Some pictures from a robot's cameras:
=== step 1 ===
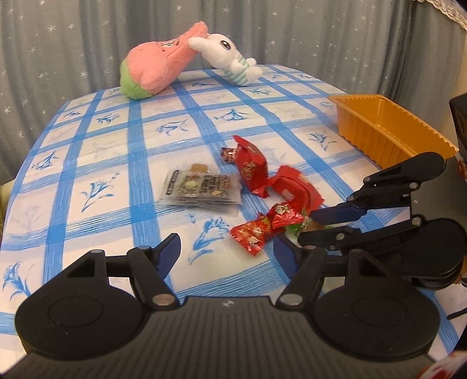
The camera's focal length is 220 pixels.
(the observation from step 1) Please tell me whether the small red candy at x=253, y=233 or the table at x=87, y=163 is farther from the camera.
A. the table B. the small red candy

A. the table

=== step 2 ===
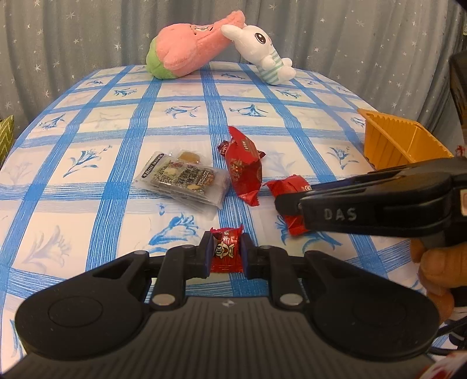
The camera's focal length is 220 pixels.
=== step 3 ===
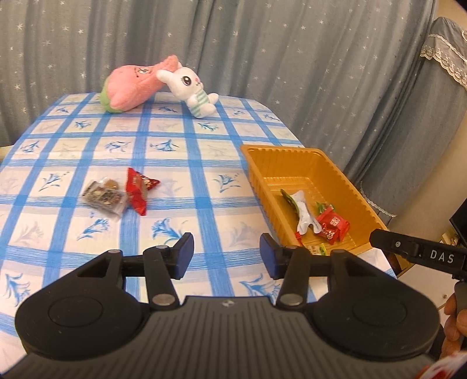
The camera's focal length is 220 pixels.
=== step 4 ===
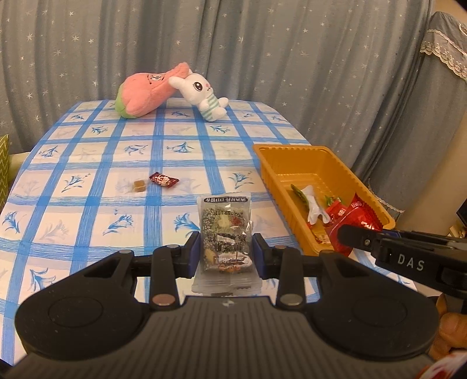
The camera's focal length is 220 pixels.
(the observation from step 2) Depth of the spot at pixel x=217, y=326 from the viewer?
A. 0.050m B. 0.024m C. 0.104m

A. 0.050m

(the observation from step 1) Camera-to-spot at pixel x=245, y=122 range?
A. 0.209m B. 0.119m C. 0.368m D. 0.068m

C. 0.368m

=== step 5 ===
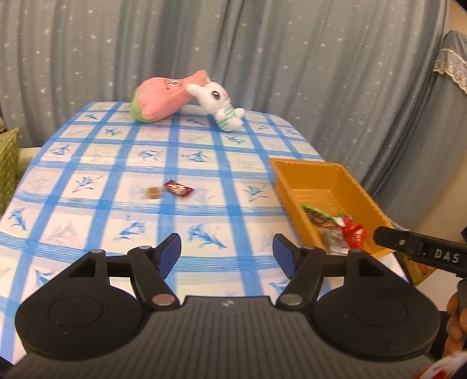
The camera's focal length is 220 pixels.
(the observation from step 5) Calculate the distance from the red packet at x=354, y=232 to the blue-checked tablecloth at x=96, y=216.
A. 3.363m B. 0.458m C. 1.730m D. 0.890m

B. 0.458m

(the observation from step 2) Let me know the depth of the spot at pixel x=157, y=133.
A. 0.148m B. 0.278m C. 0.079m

B. 0.278m

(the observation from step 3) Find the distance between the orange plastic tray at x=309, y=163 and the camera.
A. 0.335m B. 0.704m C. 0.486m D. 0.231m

C. 0.486m

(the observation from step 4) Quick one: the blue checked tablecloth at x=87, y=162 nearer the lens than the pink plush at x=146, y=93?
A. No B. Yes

B. Yes

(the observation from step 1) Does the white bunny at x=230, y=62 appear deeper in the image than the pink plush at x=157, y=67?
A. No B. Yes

B. Yes

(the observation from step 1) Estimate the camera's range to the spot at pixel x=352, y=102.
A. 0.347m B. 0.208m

A. 0.347m

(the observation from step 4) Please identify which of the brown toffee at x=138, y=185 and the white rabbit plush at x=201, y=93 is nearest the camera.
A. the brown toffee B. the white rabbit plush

A. the brown toffee

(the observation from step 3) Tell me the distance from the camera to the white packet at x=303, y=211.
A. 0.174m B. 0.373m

B. 0.373m

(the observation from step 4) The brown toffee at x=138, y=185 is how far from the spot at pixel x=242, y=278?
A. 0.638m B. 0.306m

B. 0.306m

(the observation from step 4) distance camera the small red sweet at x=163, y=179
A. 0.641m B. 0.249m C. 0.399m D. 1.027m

C. 0.399m

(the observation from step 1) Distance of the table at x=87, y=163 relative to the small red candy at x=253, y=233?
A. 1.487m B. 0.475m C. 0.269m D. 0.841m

C. 0.269m

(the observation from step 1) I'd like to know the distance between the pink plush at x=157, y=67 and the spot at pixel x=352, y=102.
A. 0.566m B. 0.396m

B. 0.396m

